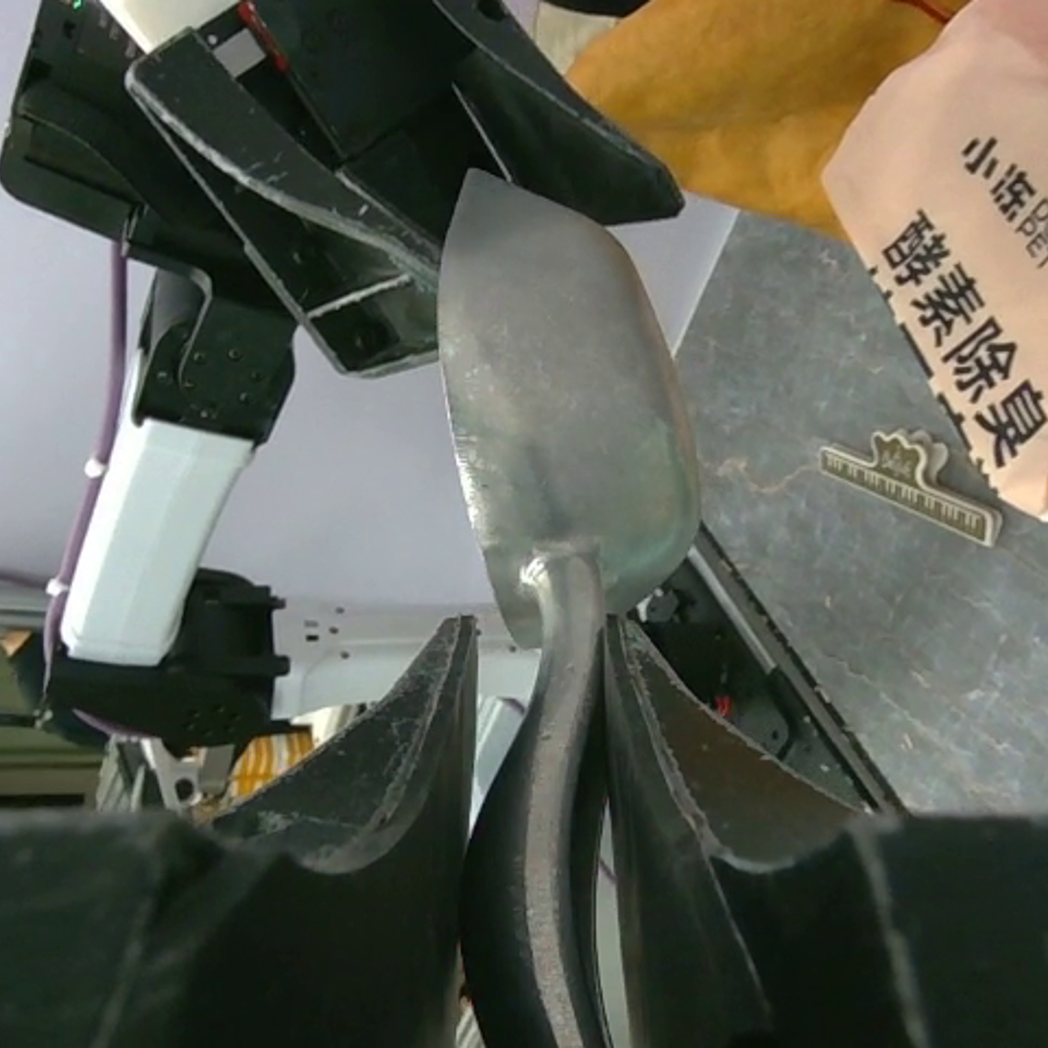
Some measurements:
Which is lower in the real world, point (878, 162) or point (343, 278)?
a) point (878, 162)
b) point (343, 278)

a

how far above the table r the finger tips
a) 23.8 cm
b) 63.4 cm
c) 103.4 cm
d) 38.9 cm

d

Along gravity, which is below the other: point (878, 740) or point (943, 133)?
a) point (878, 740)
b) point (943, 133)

a

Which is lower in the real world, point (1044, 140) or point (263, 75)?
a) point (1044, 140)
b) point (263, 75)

a

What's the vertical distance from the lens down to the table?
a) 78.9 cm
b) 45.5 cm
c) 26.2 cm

b

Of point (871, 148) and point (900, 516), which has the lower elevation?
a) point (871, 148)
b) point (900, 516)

b

